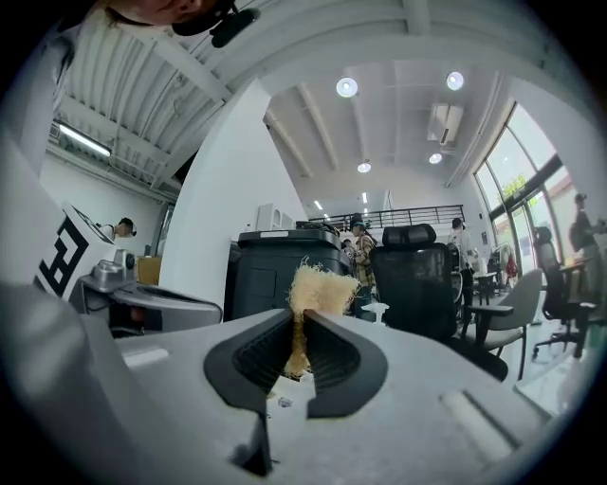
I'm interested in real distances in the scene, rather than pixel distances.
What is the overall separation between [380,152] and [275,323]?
21.318ft

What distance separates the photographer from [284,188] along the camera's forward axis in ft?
9.847

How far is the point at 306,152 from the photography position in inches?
207.74

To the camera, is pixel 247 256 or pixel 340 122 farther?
pixel 340 122

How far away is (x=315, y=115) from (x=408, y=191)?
473.4cm

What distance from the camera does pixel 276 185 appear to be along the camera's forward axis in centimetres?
274.8

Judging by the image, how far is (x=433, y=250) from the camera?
2.343 ft

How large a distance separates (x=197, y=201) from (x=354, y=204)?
6681 millimetres

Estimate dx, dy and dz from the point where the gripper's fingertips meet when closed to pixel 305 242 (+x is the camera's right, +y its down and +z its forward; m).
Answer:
(0.028, -0.037, 0.492)

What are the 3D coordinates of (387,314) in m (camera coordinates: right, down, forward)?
(0.486, 0.426, 0.675)

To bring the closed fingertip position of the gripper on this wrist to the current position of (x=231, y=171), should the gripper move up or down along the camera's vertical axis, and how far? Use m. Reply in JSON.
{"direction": "up", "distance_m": 0.404}

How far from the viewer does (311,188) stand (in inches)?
263.01

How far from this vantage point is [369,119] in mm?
3565

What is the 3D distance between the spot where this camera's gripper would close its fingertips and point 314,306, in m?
0.018

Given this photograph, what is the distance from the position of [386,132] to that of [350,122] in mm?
1298

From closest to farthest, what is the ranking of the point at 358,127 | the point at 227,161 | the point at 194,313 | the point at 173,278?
the point at 194,313, the point at 173,278, the point at 227,161, the point at 358,127

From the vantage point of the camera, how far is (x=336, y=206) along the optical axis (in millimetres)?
6660

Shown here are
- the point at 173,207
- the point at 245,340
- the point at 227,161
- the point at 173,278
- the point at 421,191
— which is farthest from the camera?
the point at 421,191

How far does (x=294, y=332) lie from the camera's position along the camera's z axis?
0.100 m

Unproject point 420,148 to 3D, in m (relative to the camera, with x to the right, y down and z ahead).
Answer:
(4.520, -3.408, 3.909)

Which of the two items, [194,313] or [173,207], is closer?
[194,313]

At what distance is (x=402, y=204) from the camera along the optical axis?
208.58 inches

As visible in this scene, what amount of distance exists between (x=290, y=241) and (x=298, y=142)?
222.78 inches

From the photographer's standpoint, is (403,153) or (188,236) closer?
(188,236)

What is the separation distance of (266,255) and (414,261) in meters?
0.871

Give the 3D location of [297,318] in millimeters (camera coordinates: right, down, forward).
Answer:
(-3, 63, 103)

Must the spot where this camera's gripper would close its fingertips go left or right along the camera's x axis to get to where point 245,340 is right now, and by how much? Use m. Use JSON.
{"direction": "left", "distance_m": 0.020}
